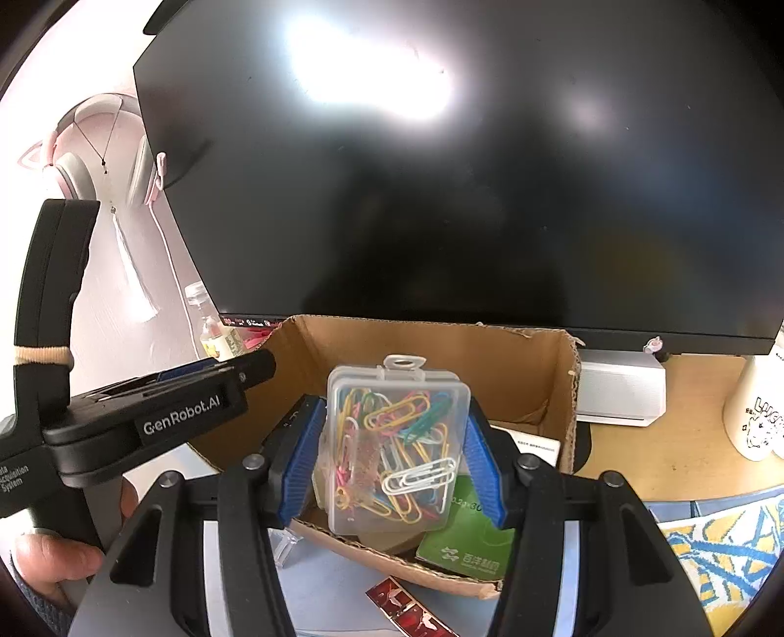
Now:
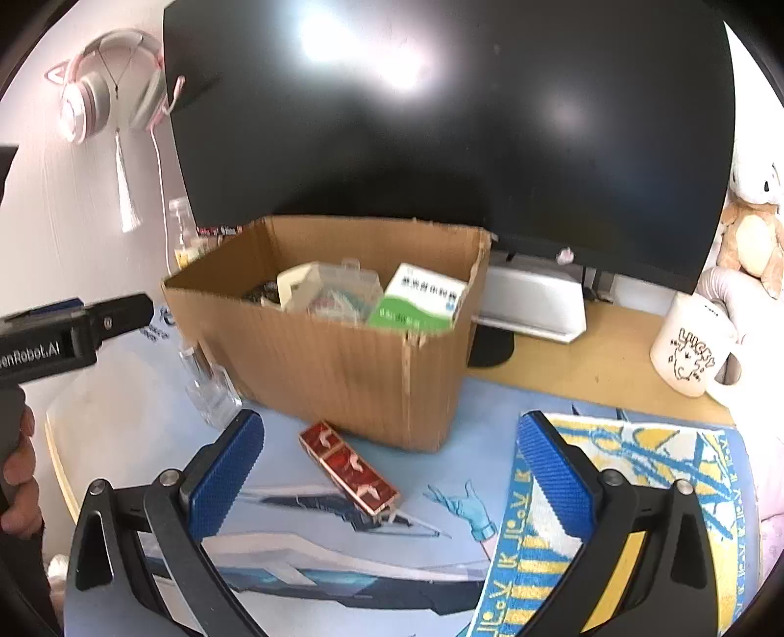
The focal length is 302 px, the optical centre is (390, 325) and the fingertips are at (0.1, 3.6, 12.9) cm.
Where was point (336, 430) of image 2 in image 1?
[406, 588]
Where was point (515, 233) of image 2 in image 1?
[591, 326]
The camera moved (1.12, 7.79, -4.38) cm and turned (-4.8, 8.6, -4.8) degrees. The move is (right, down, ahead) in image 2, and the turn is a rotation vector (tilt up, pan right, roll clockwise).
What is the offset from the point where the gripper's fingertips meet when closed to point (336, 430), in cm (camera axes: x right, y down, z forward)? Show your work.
Match in image 1: (406, 588)
Lens distortion: too large to triangulate
Depth ≈ 20.2 cm
Right of the camera ≈ -3.8 cm
Down from the camera ≈ 7.4 cm
From the fingertips = (right, down, depth) - fingertips = (-3.8, 7.4, 20.2) - (0.1, 3.6, 12.9) = (-3.9, 3.8, 7.3) cm
Between the fingers? no
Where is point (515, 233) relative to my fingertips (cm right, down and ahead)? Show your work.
Match in image 1: (591, 326)
Lens distortion: too large to triangulate
Depth ≈ 24.1 cm
Right of the camera ≈ 10.9 cm
Down from the camera ≈ -8.1 cm
From the fingertips = (right, down, depth) - fingertips = (10.9, -8.1, 24.1) - (0.1, 3.6, 12.9) = (10.8, -11.7, 11.2) cm
Between the fingers? no
